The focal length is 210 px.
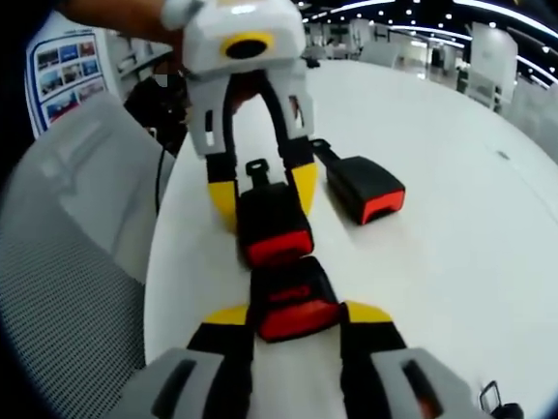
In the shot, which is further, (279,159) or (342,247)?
(279,159)

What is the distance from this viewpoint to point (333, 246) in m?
0.154

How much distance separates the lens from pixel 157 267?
16.2 cm

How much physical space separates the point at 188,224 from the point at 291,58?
0.581 ft

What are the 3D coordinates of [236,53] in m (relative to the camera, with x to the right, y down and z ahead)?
(-0.025, -0.088, 0.089)

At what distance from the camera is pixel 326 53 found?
3.733m

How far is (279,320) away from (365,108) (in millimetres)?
422

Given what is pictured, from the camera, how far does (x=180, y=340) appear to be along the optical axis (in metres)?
0.113

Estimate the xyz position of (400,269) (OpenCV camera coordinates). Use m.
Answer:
(0.091, 0.045, 0.128)

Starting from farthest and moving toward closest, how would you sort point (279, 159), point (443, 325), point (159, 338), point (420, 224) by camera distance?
point (279, 159), point (420, 224), point (159, 338), point (443, 325)

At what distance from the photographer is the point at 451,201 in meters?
0.162

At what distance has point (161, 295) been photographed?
14.1cm

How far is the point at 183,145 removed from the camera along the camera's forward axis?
354 millimetres

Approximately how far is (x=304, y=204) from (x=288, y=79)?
102 millimetres

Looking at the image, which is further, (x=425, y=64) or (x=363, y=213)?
(x=425, y=64)

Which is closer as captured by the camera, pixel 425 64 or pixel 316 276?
pixel 316 276

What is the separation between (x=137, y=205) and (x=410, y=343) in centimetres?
31.6

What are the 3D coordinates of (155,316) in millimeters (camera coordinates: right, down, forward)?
(-103, 87, 127)

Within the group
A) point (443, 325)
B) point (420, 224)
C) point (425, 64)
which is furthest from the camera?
point (425, 64)

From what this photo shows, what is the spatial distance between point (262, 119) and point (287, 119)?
0.254m

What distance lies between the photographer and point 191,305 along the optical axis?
134mm

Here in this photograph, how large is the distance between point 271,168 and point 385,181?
0.437ft

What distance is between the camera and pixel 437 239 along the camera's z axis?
0.137m
